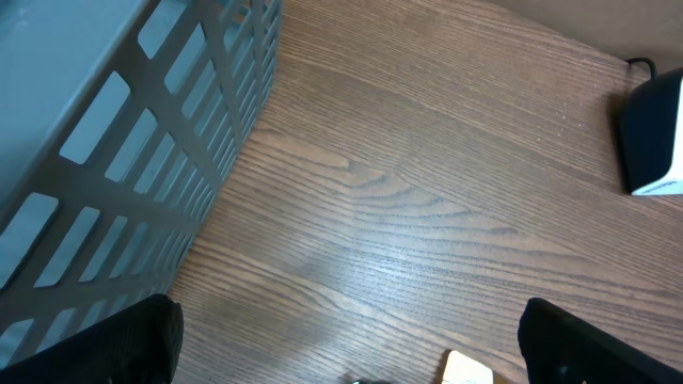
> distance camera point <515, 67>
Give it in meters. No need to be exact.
~0.40 meters
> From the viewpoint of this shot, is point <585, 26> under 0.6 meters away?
Yes
